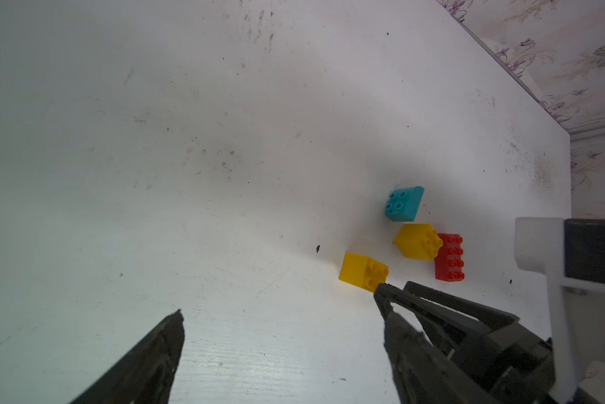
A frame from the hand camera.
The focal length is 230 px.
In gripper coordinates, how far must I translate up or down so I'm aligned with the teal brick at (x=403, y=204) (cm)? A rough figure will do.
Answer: down 6 cm
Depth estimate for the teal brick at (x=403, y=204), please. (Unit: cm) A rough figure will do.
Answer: 30 cm
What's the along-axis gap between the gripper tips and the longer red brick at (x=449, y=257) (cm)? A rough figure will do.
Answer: 20 cm
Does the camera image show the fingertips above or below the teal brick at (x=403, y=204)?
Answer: below
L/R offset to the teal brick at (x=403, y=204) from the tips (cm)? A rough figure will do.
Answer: right 16 cm
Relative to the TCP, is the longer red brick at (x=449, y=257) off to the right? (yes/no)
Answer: yes
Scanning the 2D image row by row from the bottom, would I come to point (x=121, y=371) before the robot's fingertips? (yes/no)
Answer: yes
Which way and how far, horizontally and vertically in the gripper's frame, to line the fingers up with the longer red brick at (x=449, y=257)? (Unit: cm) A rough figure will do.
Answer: right 24 cm, then down 14 cm
